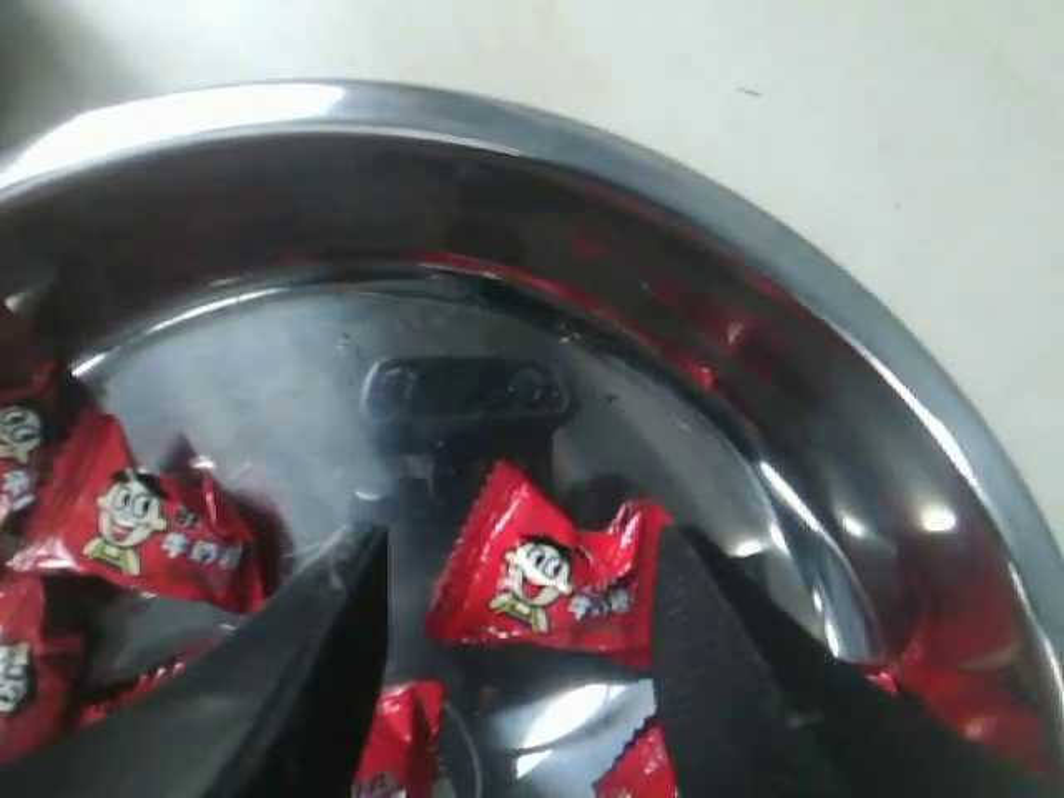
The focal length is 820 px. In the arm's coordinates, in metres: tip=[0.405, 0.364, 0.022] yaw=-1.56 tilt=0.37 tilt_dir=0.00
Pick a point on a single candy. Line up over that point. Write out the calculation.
Single candy: pixel (539, 574)
Where the gripper would land: (523, 549)
Gap right in the image ≈ 0.003 m
Gap up in the image ≈ -0.005 m
Image right, in the arm's axes = (cos(yaw), sin(yaw)) = (cos(-1.56), sin(-1.56)) = (0.011, -1.000)
Image up, in the arm's axes = (-sin(yaw), cos(yaw)) = (1.000, 0.011)
Move = gap right · image right + gap up · image up = 0.003 · (0.011, -1.000) + (-0.005) · (1.000, 0.011) = (-0.005, -0.003) m
Goal = tip + move = (0.405, 0.364) + (-0.005, -0.003) = (0.400, 0.361) m
Length of the move = √((-0.005)² + (-0.003)²) = 0.006 m
Lined up before the move (within 0.02 m)? 0.006 < 0.02, so yes
